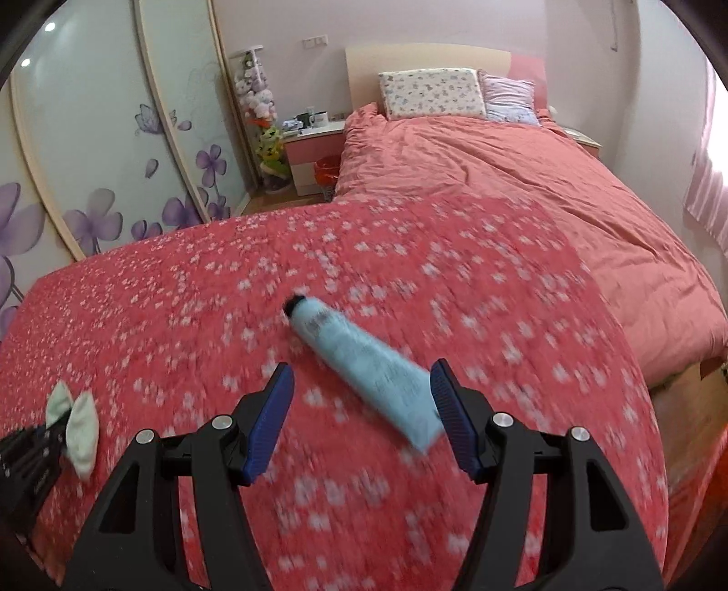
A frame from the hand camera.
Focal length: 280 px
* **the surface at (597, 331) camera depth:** 143 millimeters
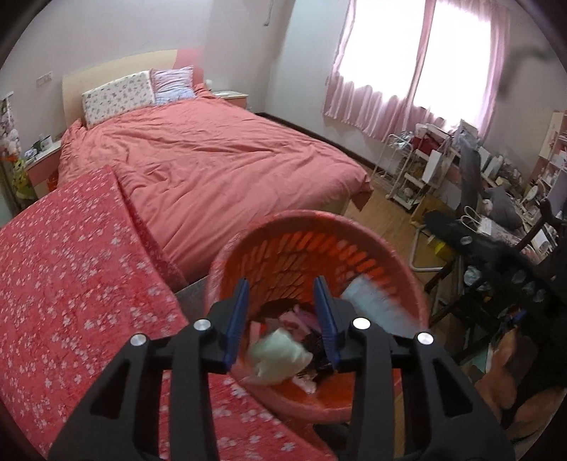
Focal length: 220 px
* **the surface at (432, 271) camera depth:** 1096 millimeters
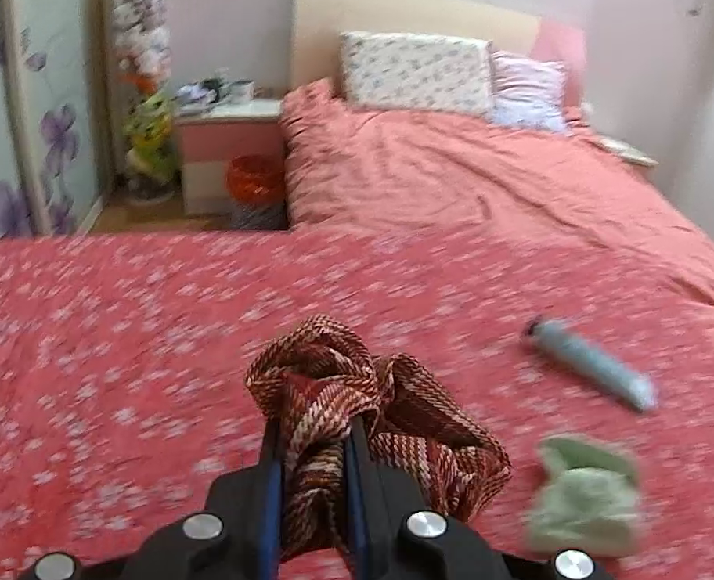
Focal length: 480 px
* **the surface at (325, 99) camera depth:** 1738 millimeters
